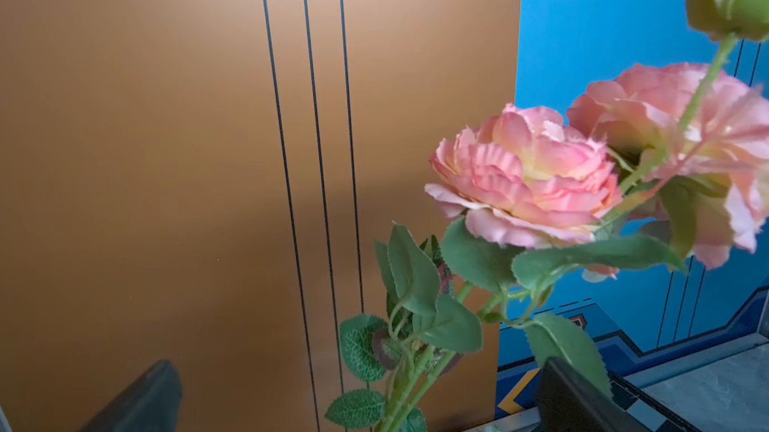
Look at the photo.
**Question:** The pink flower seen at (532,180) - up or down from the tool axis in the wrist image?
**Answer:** Up, in the camera frame.

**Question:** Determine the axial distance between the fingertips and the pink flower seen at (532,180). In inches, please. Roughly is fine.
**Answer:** 2 in more.

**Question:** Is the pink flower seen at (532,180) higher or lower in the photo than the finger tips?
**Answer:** In the photo, the pink flower seen at (532,180) appears higher than the finger tips.

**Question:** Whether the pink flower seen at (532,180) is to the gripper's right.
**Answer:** yes

